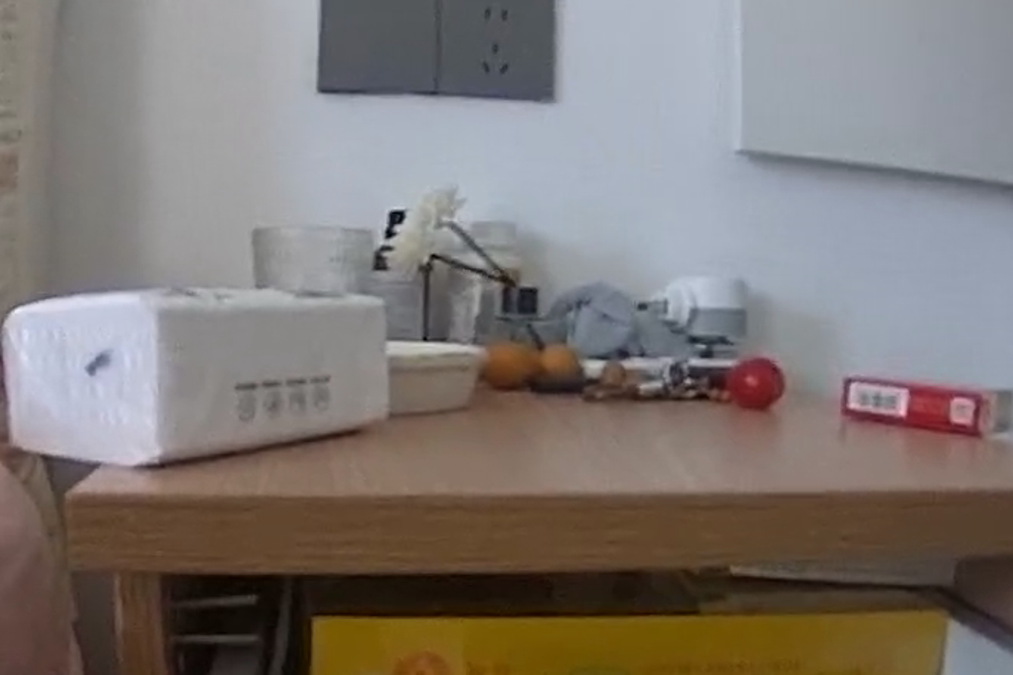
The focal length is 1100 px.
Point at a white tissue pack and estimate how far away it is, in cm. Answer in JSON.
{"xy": [137, 378], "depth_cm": 35.2}
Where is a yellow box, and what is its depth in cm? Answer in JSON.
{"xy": [745, 671], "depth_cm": 41.8}
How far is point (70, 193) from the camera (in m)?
0.715
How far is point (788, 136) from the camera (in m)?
0.775
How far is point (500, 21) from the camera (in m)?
0.745
